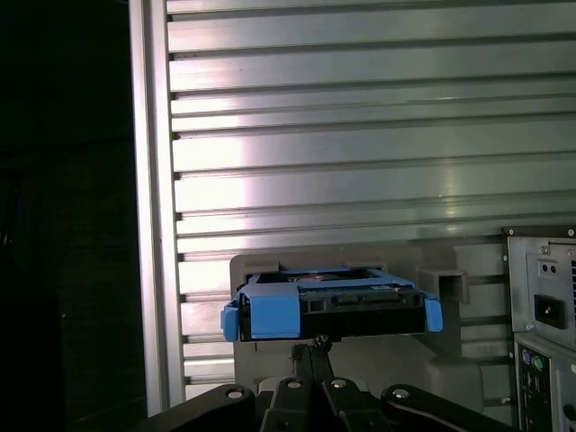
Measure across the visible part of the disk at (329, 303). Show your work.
Physical size ≈ 11.4 cm
Endpoints: (224, 307), (438, 299)
Size in pixels = √((438 - 224)² + (307 - 299)²) = 214 px
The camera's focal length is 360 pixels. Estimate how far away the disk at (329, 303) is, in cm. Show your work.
Distance from the camera = focal length × physical size / size in pixels = 360 × 11.4 / 214 = 19.2 cm
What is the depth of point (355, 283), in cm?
23.1
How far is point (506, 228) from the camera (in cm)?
33.9
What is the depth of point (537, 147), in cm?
35.1
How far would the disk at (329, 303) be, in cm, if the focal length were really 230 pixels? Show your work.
Distance from the camera = focal length × physical size / size in pixels = 230 × 11.4 / 214 = 12.3 cm
